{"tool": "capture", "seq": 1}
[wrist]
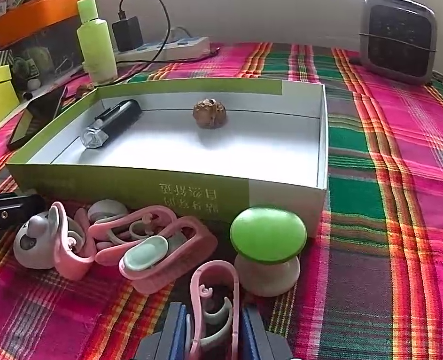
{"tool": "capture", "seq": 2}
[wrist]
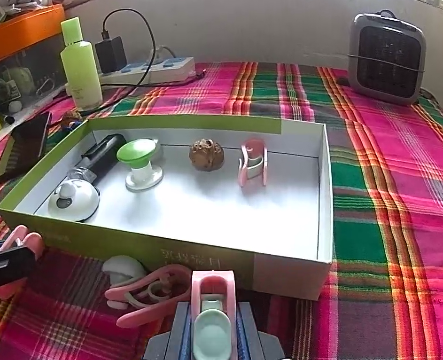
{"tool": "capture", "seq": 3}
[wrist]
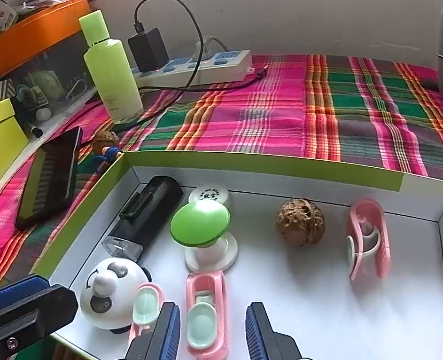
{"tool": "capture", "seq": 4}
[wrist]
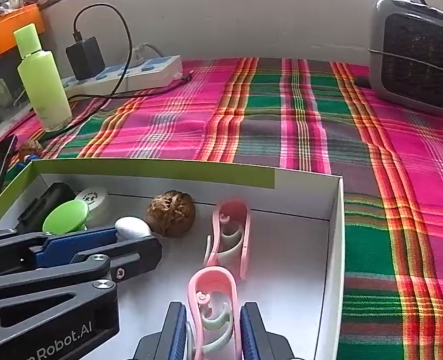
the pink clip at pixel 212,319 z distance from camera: 11 centimetres
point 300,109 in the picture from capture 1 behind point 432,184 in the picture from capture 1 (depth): 8 centimetres
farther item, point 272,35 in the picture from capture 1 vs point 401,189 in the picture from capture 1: point 272,35 in the picture from capture 1
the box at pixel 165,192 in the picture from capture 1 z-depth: 16 centimetres
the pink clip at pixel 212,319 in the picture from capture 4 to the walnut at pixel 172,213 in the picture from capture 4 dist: 7 centimetres
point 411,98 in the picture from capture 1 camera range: 32 centimetres
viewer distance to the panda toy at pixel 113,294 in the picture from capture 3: 14 centimetres
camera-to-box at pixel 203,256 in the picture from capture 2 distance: 14 centimetres
